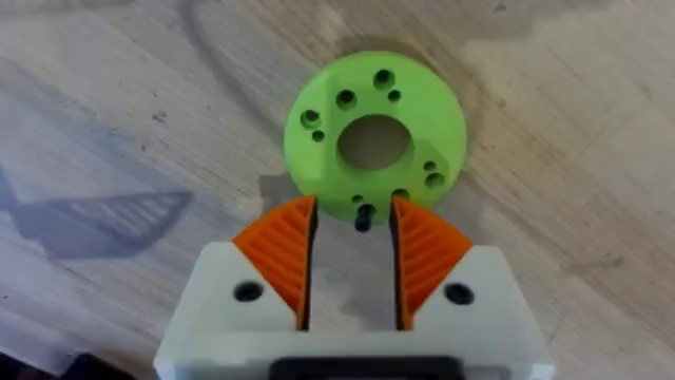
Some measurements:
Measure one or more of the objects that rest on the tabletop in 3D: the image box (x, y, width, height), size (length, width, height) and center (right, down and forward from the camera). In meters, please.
1. green round disc: [284, 52, 182, 172], [0.085, 0.082, 0.021], [0.017, -0.027, 0.194] m

